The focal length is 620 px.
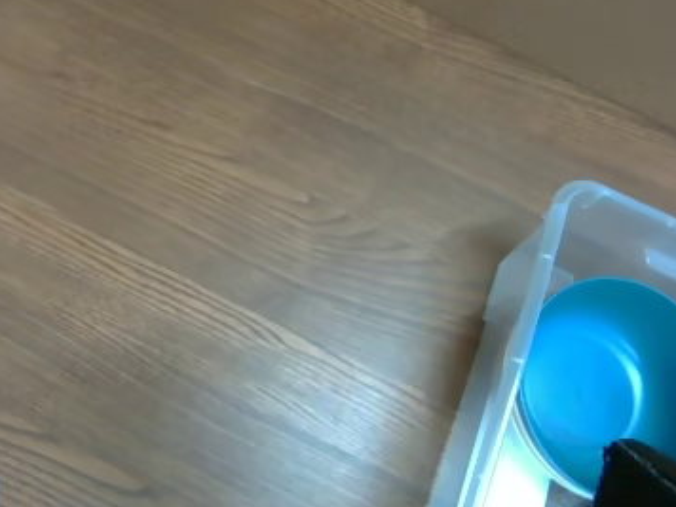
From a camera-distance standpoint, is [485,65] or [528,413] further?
[485,65]

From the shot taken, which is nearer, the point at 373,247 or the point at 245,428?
the point at 245,428

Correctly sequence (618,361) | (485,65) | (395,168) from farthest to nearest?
(485,65) > (395,168) > (618,361)

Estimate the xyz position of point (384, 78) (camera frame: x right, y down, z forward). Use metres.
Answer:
(0.047, -0.178, 0.629)

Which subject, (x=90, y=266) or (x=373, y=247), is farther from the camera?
(x=373, y=247)

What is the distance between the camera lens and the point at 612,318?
1.760 feet

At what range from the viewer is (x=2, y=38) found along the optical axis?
56.5 centimetres

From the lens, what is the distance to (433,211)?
59.7 cm

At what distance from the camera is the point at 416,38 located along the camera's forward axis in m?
0.651

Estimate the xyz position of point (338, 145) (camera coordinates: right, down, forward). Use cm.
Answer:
(0.0, -10.5, 59.9)

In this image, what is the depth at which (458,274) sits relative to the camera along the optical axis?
0.583 m

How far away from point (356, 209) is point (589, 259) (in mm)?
209

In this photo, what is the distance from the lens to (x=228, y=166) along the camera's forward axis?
572 mm

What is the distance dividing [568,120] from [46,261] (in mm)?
531

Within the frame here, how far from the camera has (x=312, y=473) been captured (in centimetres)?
51.0

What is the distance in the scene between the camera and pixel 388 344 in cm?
55.2

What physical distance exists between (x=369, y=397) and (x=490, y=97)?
13.13 inches

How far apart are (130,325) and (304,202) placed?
0.191m

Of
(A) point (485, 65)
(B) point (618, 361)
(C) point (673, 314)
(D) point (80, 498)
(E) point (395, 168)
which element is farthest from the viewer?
(A) point (485, 65)

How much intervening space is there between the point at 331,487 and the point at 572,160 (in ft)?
1.312

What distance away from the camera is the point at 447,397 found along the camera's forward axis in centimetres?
54.9

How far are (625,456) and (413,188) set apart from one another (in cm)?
51.6

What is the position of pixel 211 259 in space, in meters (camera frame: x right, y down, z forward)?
(-0.113, 0.005, 0.544)
